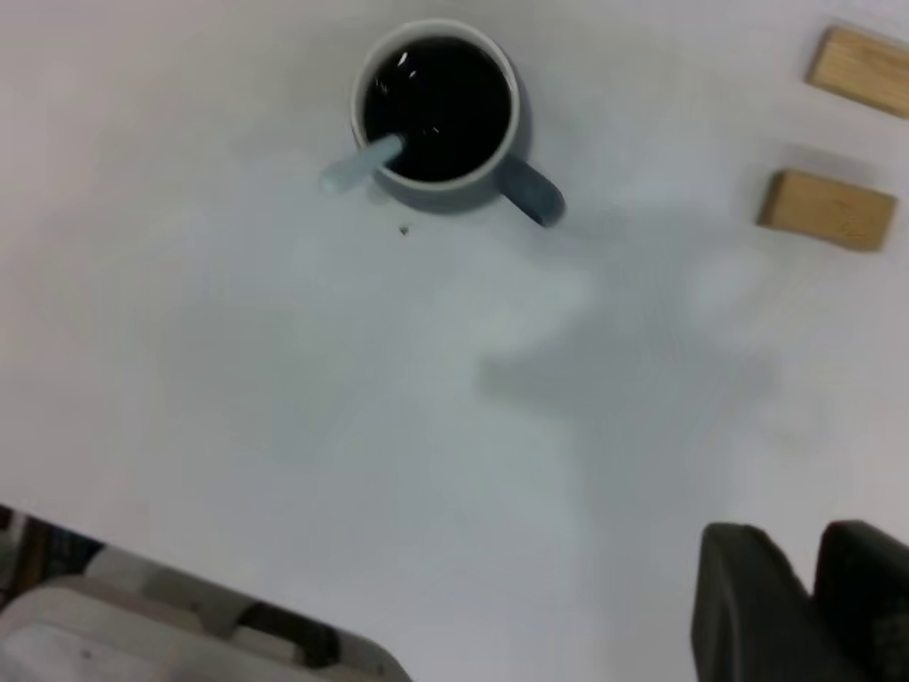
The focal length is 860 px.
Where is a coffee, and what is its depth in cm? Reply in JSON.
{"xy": [441, 107], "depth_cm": 43.9}
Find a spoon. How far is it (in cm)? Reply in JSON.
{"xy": [358, 164], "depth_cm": 42.0}
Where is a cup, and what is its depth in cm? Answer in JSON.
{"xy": [530, 188], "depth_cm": 40.9}
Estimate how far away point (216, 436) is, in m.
0.53
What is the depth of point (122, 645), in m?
0.54
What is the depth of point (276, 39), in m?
0.51
